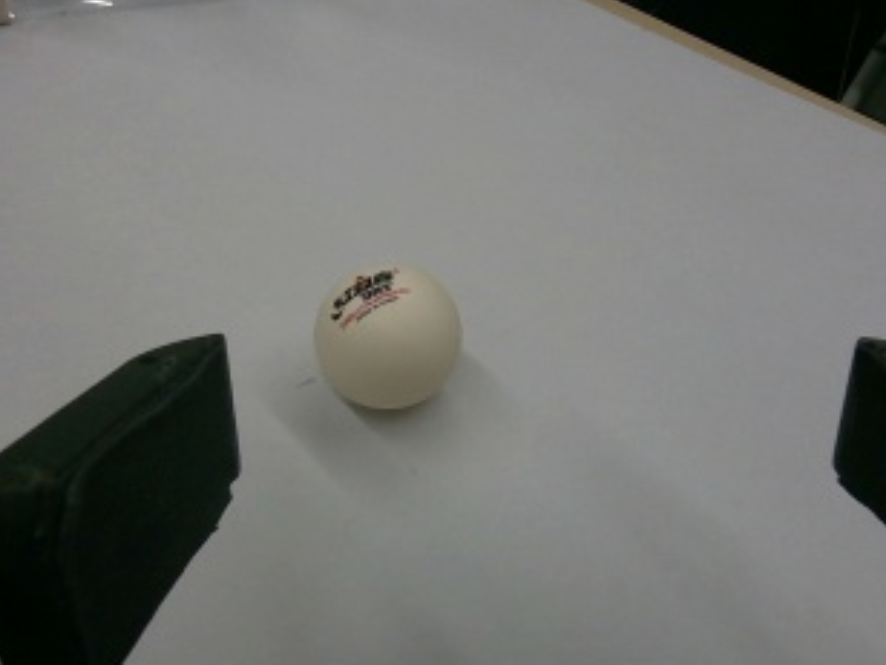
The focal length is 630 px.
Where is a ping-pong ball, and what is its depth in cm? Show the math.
Pixel: (386, 326)
Endpoints: (314, 336), (458, 336)
Apparent size = 458 - 314 = 144 px
Real size: about 3.6 cm
Depth = focal length * real size / apparent size = 630 * 3.6 / 144 = 15.8 cm
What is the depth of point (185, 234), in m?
0.216
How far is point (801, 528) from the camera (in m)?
0.174
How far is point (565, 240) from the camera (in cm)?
25.1
